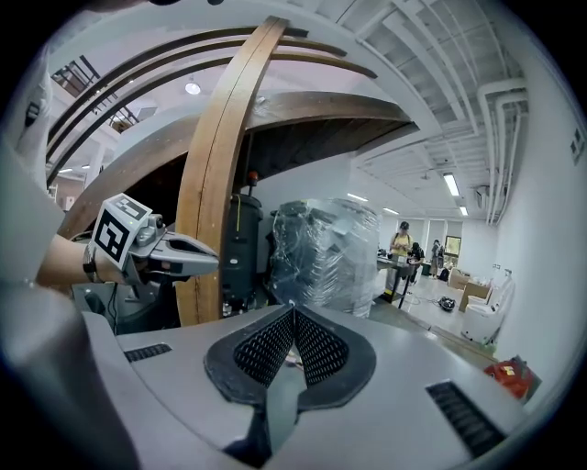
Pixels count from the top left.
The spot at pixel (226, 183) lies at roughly 1.3 feet from the camera.
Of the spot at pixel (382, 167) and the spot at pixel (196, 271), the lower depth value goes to the spot at pixel (196, 271).
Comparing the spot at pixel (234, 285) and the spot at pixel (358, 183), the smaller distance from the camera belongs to the spot at pixel (234, 285).
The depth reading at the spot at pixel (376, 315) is 4.5 feet.
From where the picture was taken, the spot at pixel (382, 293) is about 4.1 feet away.
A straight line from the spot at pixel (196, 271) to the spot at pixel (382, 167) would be 11.5 feet long.
